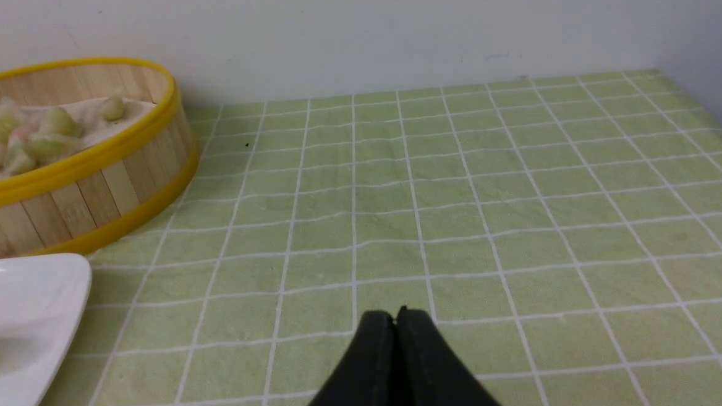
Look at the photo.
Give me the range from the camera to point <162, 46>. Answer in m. 0.585 m
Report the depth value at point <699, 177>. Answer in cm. 41.9 cm
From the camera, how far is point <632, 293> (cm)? 32.9 cm
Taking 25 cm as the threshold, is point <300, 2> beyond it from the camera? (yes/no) yes
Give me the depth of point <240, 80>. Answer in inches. 23.8 in
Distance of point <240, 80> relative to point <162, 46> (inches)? 3.2 in
